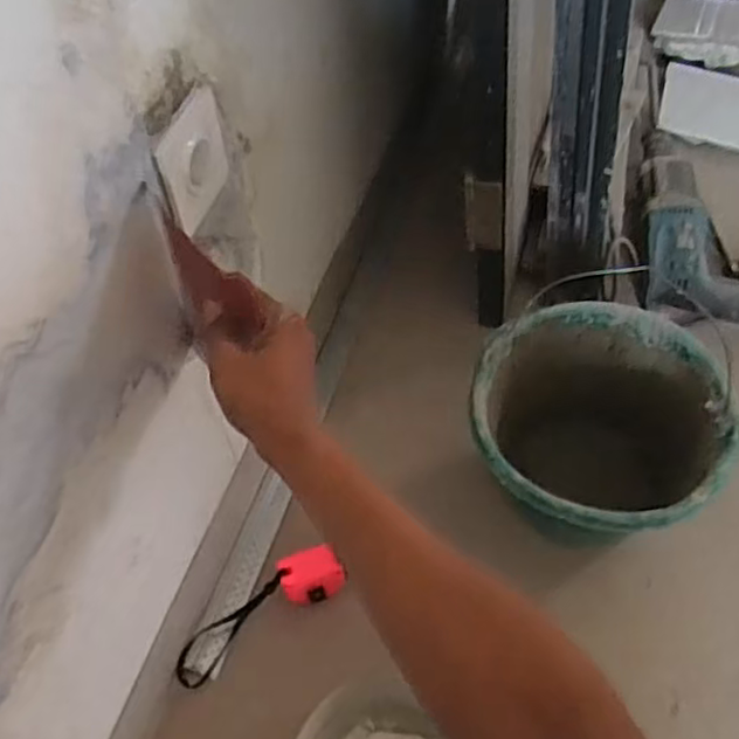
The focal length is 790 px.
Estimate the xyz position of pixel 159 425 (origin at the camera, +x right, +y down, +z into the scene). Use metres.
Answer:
(-0.173, 0.046, 0.652)

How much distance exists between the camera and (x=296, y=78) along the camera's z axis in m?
1.11

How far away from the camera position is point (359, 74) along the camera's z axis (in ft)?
3.69

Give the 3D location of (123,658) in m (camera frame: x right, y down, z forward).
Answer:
(-0.215, 0.253, 0.689)

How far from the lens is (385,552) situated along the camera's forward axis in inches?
17.17

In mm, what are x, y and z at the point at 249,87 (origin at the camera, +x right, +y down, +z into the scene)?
(-165, -389, 1085)

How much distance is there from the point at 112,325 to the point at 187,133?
0.507 ft

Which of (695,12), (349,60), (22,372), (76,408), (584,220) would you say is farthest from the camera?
(695,12)

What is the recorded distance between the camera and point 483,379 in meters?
0.82

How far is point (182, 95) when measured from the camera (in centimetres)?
57.2

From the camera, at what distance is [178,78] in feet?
1.84

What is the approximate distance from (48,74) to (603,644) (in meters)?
0.75

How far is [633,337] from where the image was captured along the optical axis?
2.906ft

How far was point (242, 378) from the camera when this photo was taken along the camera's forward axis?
19.70 inches

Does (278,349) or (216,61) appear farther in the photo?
(216,61)

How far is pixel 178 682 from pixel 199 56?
23.63 inches

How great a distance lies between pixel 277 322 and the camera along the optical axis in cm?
52.0

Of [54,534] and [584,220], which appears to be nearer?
[54,534]

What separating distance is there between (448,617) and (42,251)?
1.007 feet

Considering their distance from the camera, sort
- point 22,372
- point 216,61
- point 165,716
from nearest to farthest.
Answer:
point 22,372 < point 216,61 < point 165,716

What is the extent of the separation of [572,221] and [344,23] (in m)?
0.42

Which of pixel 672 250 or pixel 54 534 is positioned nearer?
pixel 54 534

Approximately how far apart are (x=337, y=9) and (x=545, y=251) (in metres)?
0.44
